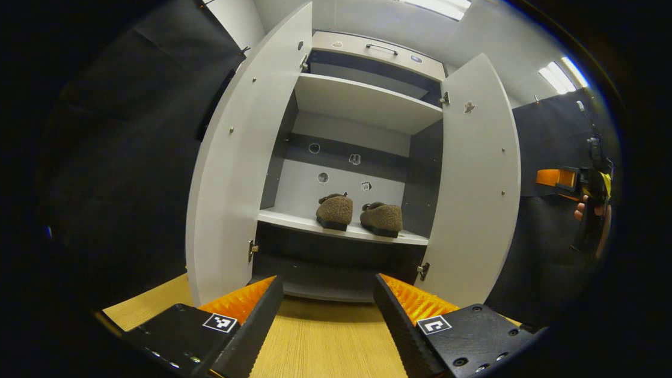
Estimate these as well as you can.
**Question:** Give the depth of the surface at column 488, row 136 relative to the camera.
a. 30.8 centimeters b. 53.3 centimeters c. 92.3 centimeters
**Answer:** a

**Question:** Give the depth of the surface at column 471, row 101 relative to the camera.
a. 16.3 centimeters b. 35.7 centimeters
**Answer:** b

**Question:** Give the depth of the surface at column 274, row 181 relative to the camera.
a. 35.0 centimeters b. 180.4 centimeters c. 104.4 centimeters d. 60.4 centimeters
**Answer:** d

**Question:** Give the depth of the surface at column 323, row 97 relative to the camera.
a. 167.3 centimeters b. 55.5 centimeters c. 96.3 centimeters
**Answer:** b

